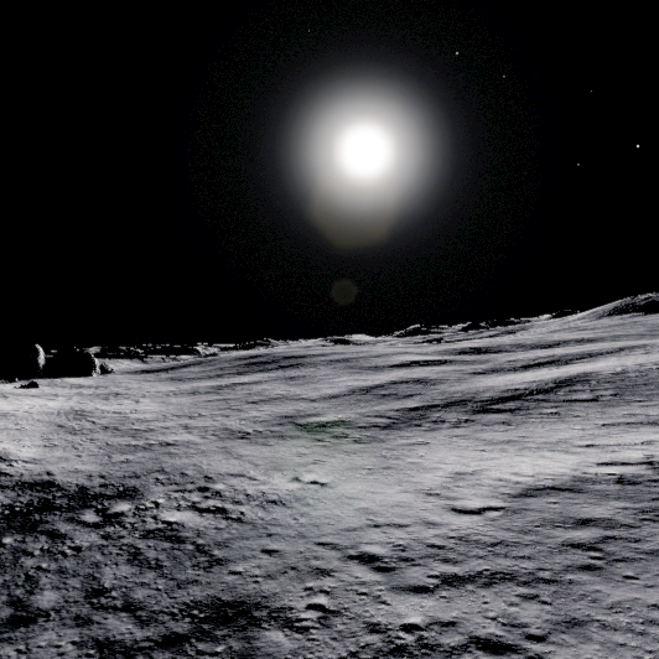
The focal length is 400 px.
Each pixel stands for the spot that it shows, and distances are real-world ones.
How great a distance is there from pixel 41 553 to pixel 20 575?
54.6 inches

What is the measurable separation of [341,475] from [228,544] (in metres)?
7.33

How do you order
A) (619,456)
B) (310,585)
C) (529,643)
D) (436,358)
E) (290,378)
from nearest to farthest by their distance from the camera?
1. (529,643)
2. (310,585)
3. (619,456)
4. (290,378)
5. (436,358)

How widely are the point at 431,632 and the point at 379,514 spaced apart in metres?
6.46

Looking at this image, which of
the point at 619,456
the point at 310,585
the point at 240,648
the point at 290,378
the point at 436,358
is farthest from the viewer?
the point at 436,358

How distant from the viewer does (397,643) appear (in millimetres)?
9083

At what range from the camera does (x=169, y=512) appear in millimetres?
18170

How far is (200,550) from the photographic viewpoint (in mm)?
14688

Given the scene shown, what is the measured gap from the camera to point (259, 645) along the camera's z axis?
9692 mm

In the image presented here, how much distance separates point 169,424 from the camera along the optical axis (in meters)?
36.4

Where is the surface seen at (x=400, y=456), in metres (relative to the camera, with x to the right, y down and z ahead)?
(4.15, 7.42, 22.78)

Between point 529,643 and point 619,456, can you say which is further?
point 619,456

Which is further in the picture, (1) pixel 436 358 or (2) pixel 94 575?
(1) pixel 436 358

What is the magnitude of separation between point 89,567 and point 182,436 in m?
17.4

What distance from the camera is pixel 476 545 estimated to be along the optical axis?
495 inches

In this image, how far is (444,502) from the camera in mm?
16057

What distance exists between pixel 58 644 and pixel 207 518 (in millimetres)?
6688

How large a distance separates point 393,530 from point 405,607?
4.07m

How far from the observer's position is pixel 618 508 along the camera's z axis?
45.0 feet

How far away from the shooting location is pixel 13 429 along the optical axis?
33970 millimetres

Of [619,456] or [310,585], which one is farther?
[619,456]

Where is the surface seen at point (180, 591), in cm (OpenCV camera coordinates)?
(-460, 815, 1236)

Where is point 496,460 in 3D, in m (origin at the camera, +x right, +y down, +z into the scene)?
(8.68, 6.86, 20.33)
